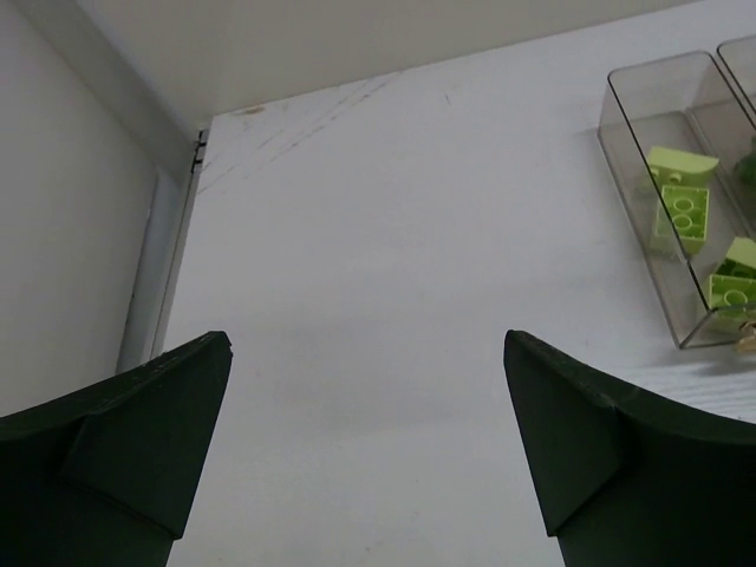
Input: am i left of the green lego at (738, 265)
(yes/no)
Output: Yes
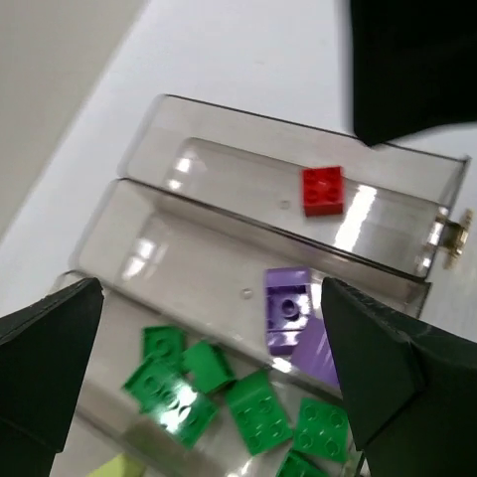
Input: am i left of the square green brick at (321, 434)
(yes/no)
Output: Yes
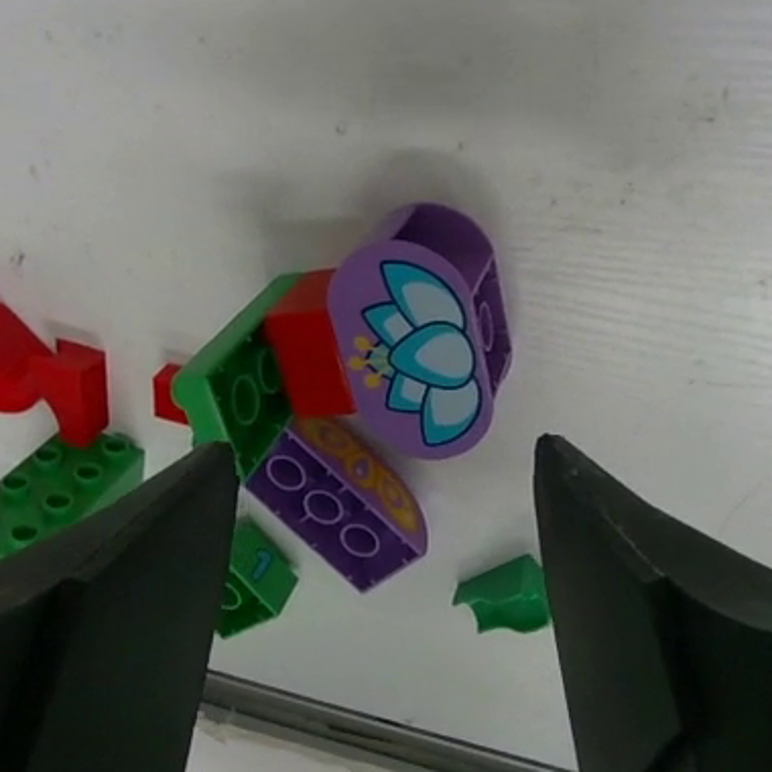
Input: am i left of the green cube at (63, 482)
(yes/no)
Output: No
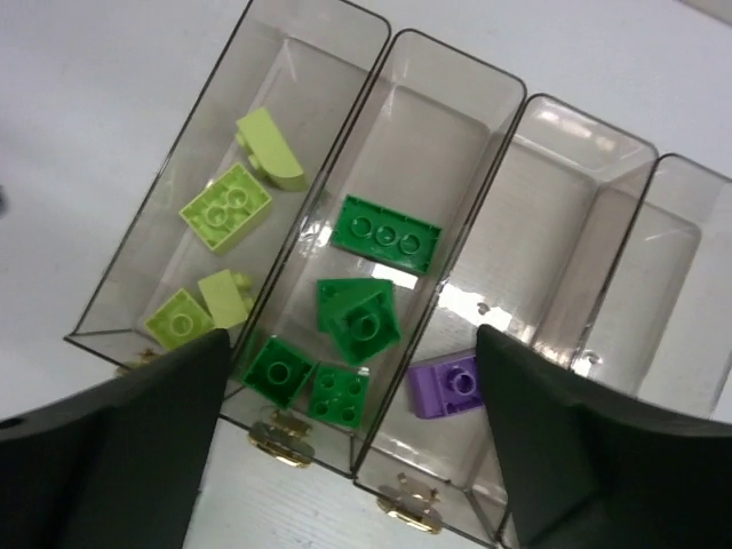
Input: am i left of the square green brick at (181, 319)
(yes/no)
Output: No
